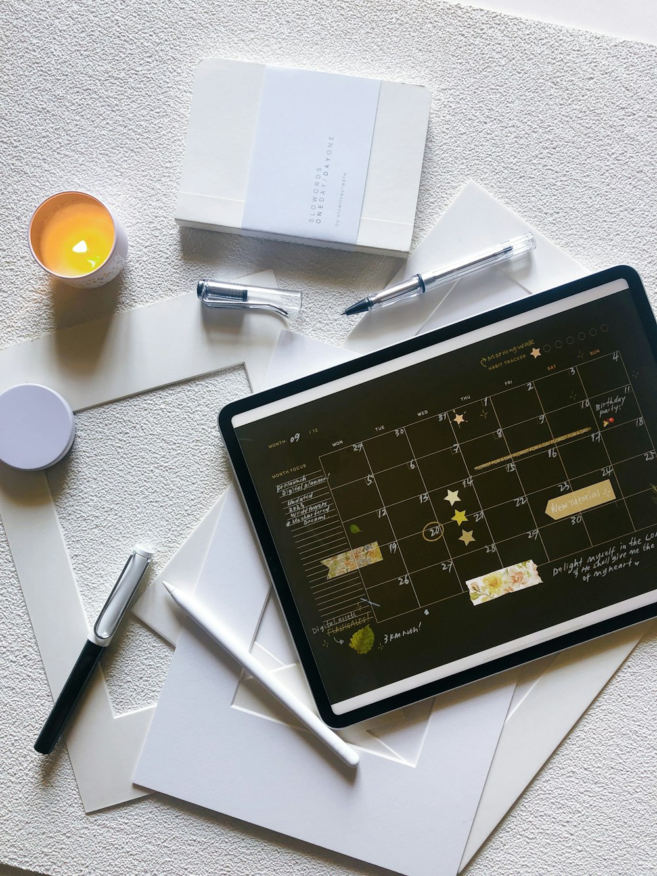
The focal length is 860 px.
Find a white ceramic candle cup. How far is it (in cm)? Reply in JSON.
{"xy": [102, 268], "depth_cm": 51.6}
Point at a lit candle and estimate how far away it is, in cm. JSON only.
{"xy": [77, 239], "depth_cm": 53.0}
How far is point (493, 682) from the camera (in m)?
0.531
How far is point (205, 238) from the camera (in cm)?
54.9
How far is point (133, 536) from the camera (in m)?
0.548
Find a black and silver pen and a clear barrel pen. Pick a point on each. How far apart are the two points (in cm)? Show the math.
Black and silver pen: pixel (94, 646), depth ~ 53.6 cm
Clear barrel pen: pixel (444, 274), depth ~ 53.4 cm
Difference in the image plane ~ 31.7 cm
Depth difference = 53.6 - 53.4 = 0.2 cm
Total distance = sqrt(difference in the image plane**2 + depth difference**2) = sqrt(31.7**2 + 0.2**2) = 31.7 cm
